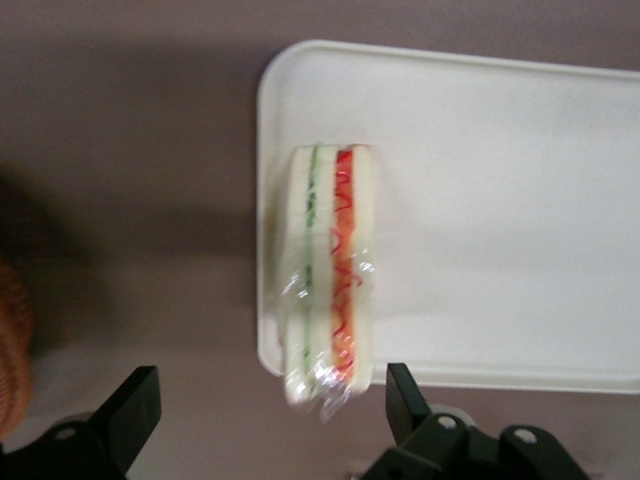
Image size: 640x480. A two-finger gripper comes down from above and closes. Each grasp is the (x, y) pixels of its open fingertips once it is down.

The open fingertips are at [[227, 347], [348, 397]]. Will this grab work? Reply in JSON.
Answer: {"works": false, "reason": "slips"}

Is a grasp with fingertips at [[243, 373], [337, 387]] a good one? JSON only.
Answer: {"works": false, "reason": "misses"}

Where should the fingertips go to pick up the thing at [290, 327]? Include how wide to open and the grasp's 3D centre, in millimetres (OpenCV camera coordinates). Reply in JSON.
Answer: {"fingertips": [[256, 337], [381, 360]], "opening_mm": 79, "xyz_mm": [-2, 64, 238]}

